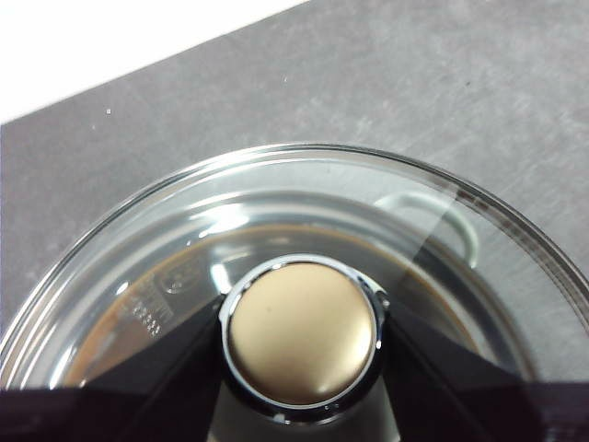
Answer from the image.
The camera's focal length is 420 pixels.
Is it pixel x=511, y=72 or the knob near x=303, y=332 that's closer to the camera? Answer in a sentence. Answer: Of pixel x=511, y=72 and the knob near x=303, y=332, the lower depth value goes to the knob near x=303, y=332.
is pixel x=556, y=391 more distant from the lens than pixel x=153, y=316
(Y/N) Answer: N
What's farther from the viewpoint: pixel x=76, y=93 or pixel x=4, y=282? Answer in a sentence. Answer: Depth comparison of pixel x=76, y=93 and pixel x=4, y=282: the farther is pixel x=76, y=93.
